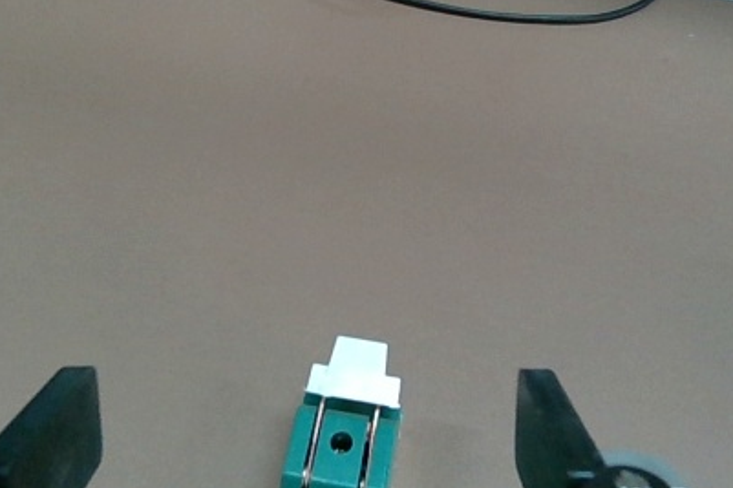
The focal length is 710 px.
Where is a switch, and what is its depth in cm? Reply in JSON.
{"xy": [339, 465], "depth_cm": 26.9}
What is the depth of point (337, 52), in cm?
52.0
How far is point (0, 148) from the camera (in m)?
0.44
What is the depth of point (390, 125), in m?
0.47
